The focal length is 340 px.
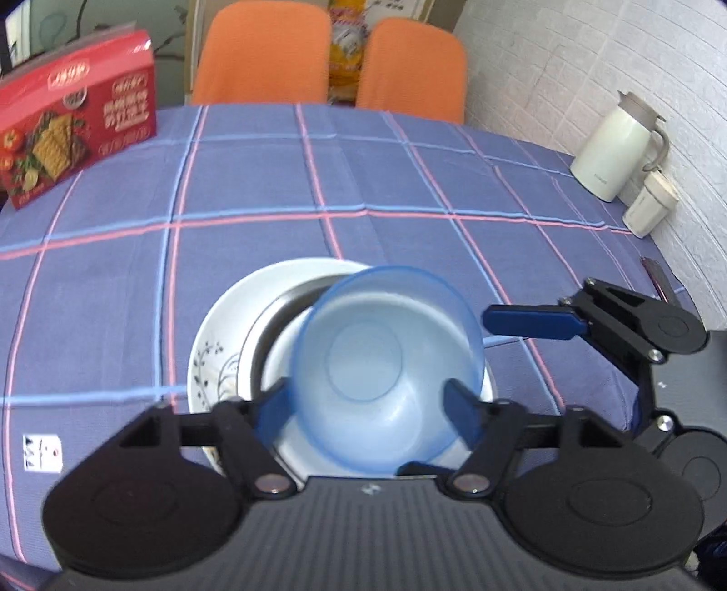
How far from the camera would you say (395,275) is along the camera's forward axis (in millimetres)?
151

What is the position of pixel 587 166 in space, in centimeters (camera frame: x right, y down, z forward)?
(46.4, -29.8, 59.3)

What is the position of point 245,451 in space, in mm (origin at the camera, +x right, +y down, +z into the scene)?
(-30, 35, 70)

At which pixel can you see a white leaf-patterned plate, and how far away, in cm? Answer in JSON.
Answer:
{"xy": [211, 350], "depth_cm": 17.8}

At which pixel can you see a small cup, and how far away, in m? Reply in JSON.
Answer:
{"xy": [648, 205], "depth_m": 0.514}

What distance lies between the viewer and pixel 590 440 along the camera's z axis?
77mm

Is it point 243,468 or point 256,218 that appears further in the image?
point 256,218

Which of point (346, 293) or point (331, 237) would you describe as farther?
point (331, 237)

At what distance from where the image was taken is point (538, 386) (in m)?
0.274

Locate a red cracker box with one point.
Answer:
(77, 123)

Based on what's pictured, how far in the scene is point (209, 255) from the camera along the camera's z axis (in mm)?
263

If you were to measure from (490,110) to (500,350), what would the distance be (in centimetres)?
107.9

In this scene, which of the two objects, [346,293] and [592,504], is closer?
[592,504]

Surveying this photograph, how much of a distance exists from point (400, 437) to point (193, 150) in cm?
39.4

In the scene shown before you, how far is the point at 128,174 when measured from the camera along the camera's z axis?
0.966 ft

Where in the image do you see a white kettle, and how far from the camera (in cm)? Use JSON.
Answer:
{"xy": [614, 146], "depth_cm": 52.4}

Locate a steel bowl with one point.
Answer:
(277, 309)

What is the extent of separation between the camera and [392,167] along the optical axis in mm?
417

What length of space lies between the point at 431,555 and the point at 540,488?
27 millimetres

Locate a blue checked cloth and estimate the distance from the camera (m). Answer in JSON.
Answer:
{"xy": [273, 182], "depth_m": 0.340}

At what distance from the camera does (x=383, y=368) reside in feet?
0.523

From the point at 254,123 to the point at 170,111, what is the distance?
0.507 ft

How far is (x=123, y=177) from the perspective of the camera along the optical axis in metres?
0.291
